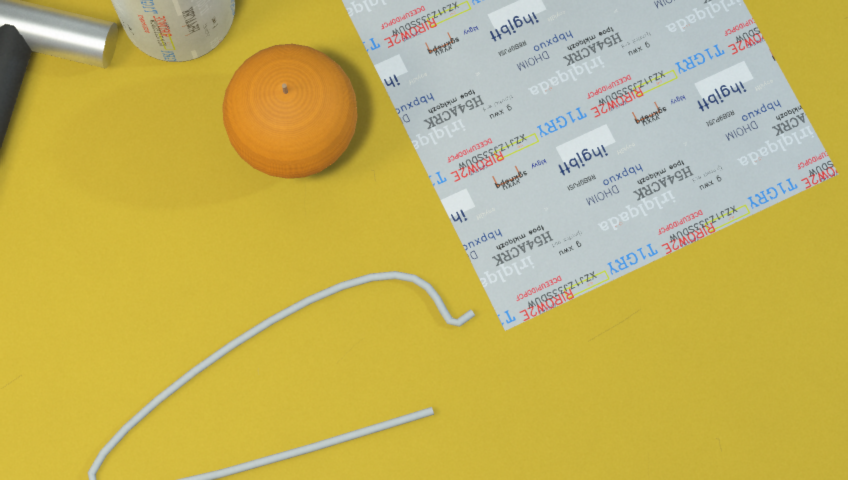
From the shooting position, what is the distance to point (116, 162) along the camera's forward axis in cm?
101.8

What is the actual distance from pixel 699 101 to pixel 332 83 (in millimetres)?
215

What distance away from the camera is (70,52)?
1.012 metres

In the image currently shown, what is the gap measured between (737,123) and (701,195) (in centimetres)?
4.8

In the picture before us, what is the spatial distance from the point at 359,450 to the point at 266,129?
0.596 feet

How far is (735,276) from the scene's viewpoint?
100.2cm

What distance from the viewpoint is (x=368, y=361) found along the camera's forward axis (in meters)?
0.991

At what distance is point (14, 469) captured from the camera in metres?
0.976

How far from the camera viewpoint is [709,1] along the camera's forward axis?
1.041 meters

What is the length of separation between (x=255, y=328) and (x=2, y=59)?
0.682ft

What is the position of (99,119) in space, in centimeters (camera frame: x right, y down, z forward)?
(-18.5, -6.9, 102.4)

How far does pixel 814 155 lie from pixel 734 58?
7.2 cm

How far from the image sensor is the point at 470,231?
1.008 metres

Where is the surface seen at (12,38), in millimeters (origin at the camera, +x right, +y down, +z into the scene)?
(-231, -113, 1009)

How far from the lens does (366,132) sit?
1.022 metres

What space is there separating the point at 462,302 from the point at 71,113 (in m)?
0.248

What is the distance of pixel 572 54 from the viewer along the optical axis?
3.390ft

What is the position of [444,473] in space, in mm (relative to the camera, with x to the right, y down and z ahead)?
(11, 127, 976)
